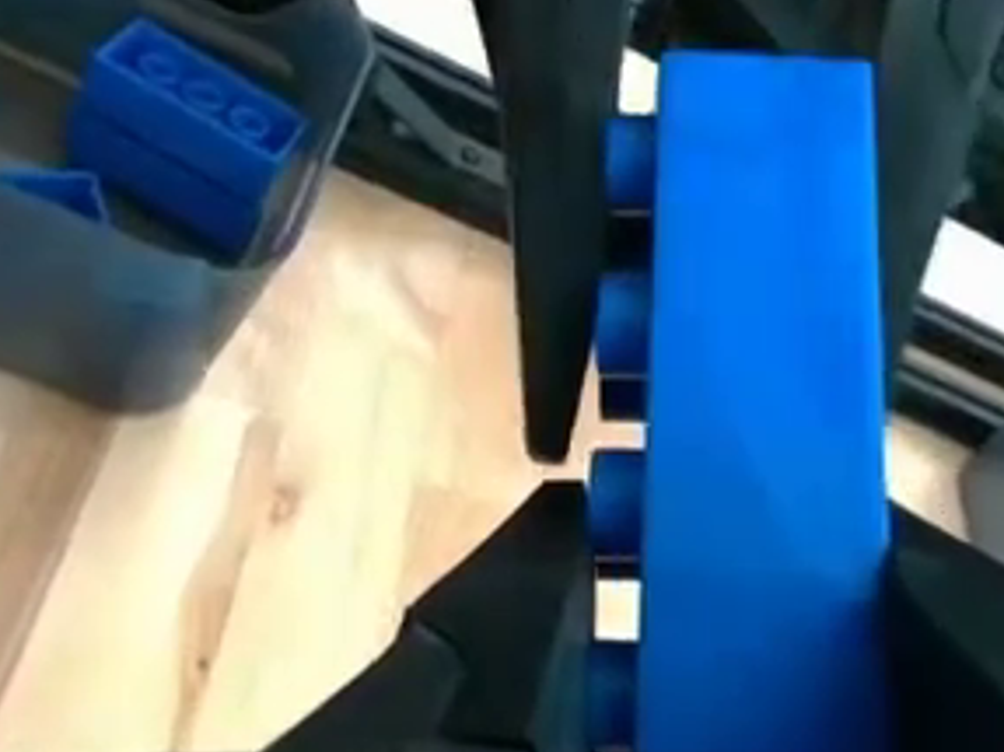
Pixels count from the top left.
Is the small blue block at pixel x=166, y=89 less broad than 1.6 centimetres?
no
Would the small blue block at pixel x=166, y=89 need to be nudged right or left to be horizontally centred in the image?
right
